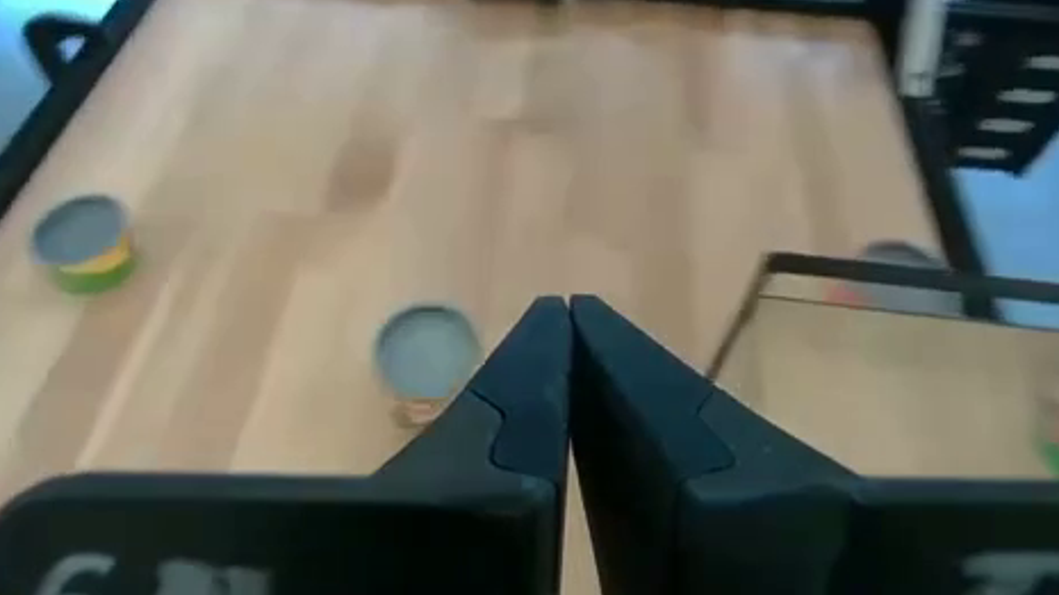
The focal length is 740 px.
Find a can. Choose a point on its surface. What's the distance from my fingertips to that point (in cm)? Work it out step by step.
Where the fingertips would meet: at (559, 328), depth ≈ 11.0 cm
Can: at (83, 233), depth ≈ 52.0 cm
Ahead = object depth - fingertip depth = 52.0 - 11.0 = 41.0 cm
Right of the fingertips ≈ -30.0 cm
Down from the fingertips ≈ 0.5 cm
Straight-line distance = √(ahead² + right² + down²) = √(41.0² + (-30.0)² + 0.5²) = 50.8 cm
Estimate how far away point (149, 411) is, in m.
0.466
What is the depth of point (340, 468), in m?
0.445
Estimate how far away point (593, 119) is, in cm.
63.9
